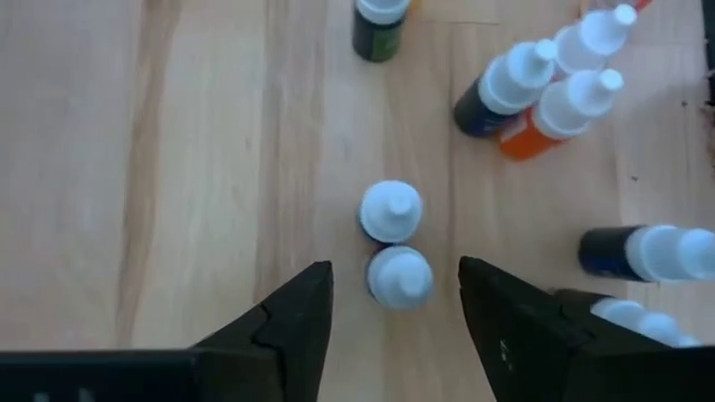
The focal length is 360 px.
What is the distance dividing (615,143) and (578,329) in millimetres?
113

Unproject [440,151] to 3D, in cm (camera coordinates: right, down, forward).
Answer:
(3.1, -2.1, 13.8)

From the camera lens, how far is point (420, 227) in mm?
134

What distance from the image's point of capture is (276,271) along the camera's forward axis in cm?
12.8

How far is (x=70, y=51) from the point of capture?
0.13 meters

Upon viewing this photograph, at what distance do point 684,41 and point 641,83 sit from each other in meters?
0.03

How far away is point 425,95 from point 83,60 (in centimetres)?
12.8

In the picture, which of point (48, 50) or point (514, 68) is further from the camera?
point (48, 50)

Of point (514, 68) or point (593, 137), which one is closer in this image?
point (514, 68)

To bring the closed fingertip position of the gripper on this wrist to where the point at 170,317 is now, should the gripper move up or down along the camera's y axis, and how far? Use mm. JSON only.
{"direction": "down", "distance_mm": 20}

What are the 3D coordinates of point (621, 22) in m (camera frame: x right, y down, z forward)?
(0.072, -0.050, 0.098)

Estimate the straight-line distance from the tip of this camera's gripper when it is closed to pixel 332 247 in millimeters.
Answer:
30

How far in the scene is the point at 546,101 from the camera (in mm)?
108

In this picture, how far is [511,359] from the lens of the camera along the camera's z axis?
7.8 cm

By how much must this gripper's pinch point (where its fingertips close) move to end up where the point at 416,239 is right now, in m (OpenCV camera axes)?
(0.010, -0.007, 0.024)

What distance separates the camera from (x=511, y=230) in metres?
0.14

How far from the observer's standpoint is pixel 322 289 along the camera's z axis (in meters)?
0.09

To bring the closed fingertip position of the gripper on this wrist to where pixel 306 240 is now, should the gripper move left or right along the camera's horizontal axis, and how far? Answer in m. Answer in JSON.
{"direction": "left", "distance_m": 0.029}

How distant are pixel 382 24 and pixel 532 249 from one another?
97 millimetres

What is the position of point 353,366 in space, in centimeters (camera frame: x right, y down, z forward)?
(-0.2, 5.6, 12.6)

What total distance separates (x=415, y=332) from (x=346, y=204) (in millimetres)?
52

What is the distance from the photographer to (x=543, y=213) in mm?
138

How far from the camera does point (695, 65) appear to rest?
0.15 meters

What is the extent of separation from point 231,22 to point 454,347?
0.15 meters
